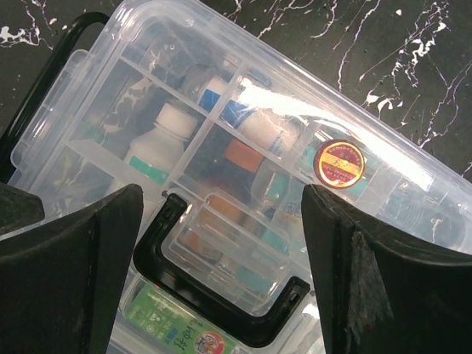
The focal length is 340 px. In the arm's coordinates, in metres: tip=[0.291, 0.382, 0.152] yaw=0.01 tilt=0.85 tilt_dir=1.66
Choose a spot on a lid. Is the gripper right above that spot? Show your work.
Lid: pixel (173, 119)
Spot straight below the gripper: (223, 187)
Offset right in the picture ≈ -0.023 m
Offset up in the picture ≈ 0.032 m
Picture right, in the arm's axes = (cos(yaw), sin(yaw)) = (cos(0.01), sin(0.01)) = (1.000, 0.010)
Picture up, in the arm's axes = (-sin(yaw), cos(yaw)) = (-0.010, 1.000)
Move = offset right × picture right + offset up × picture up = -0.023 × (1.000, 0.010) + 0.032 × (-0.010, 1.000) = (-0.023, 0.032) m
New position = tip + move = (0.291, 0.382) + (-0.023, 0.032) = (0.268, 0.414) m
Distance to move = √((-0.023)² + 0.032²) = 0.039 m
Lined up (within 0.02 m)? 0.039 ≥ 0.02, so no
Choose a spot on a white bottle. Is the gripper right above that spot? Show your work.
White bottle: pixel (156, 150)
Spot straight below the gripper: (223, 187)
Offset right in the picture ≈ -0.032 m
Offset up in the picture ≈ 0.017 m
Picture right, in the arm's axes = (cos(yaw), sin(yaw)) = (cos(0.01), sin(0.01)) = (1.000, 0.010)
Picture up, in the arm's axes = (-sin(yaw), cos(yaw)) = (-0.010, 1.000)
Move = offset right × picture right + offset up × picture up = -0.032 × (1.000, 0.010) + 0.017 × (-0.010, 1.000) = (-0.032, 0.017) m
New position = tip + move = (0.291, 0.382) + (-0.032, 0.017) = (0.259, 0.399) m
Distance to move = √((-0.032)² + 0.017²) = 0.036 m
Lined up (within 0.02 m)? 0.036 ≥ 0.02, so no
